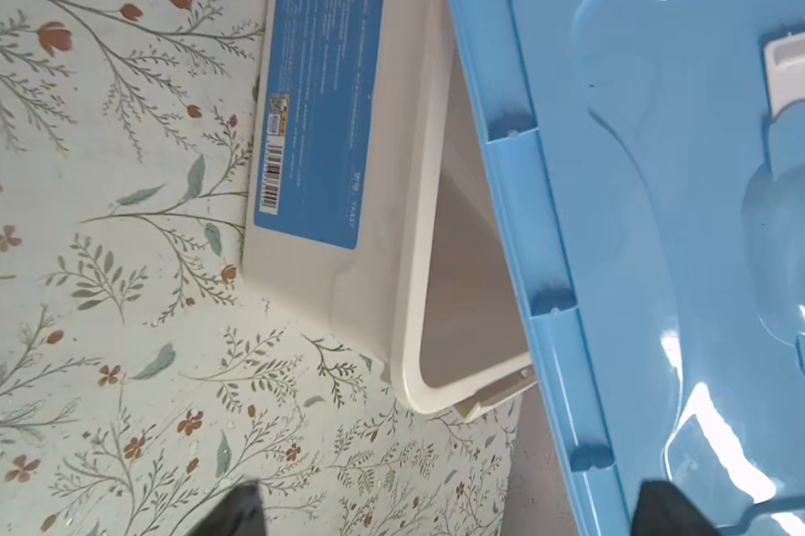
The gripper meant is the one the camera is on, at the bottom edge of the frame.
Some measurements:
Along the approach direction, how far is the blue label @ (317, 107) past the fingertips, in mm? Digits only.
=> 261
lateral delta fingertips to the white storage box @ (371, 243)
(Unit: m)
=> left by 0.044
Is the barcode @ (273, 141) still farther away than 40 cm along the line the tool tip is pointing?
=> no
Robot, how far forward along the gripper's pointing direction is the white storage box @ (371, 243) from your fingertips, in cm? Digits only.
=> 19.7
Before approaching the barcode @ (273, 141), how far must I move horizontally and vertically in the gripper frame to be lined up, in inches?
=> left by 4.5, then down by 1.6
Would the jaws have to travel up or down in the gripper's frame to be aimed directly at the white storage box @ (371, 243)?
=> down
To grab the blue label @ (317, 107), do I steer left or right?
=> left
